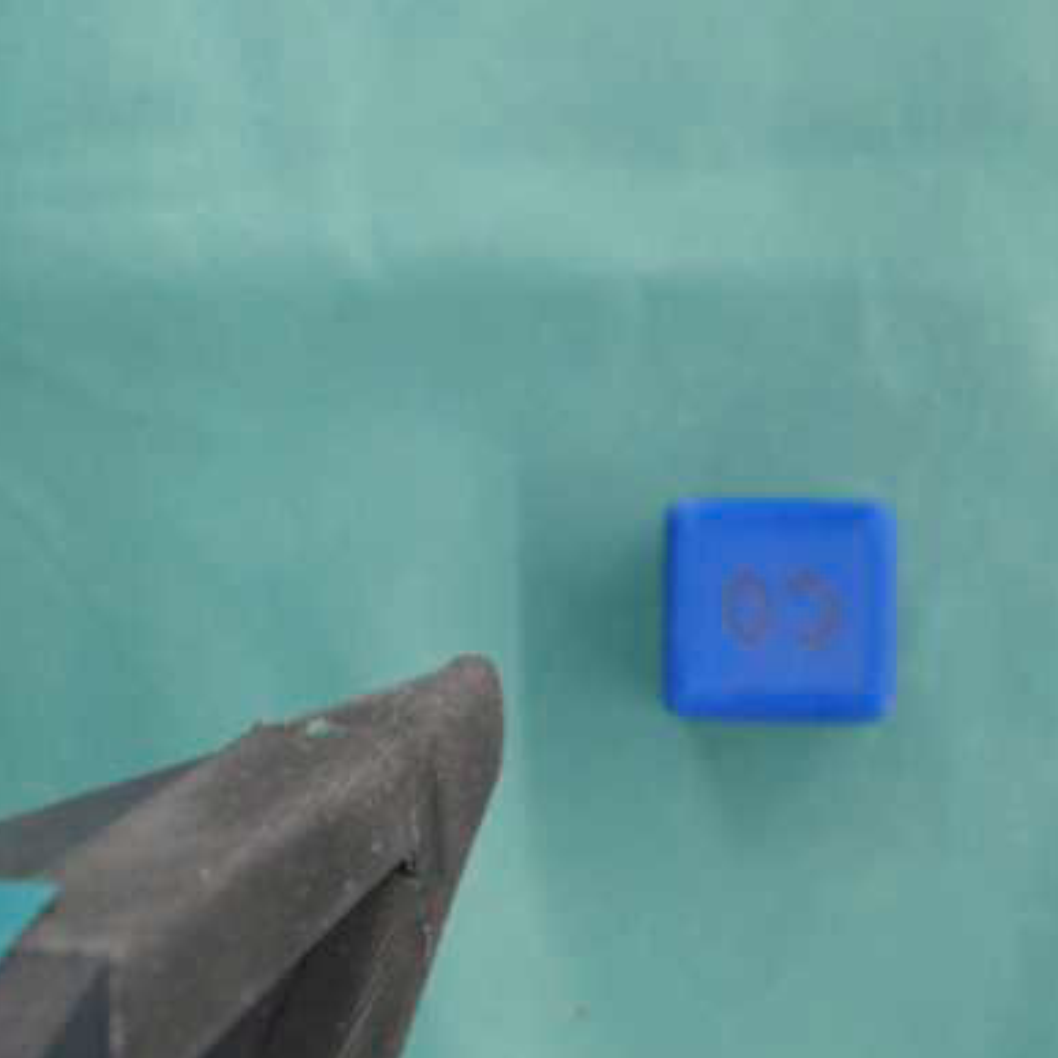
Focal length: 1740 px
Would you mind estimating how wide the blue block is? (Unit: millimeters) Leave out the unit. 40
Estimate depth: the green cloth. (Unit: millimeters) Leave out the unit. 342
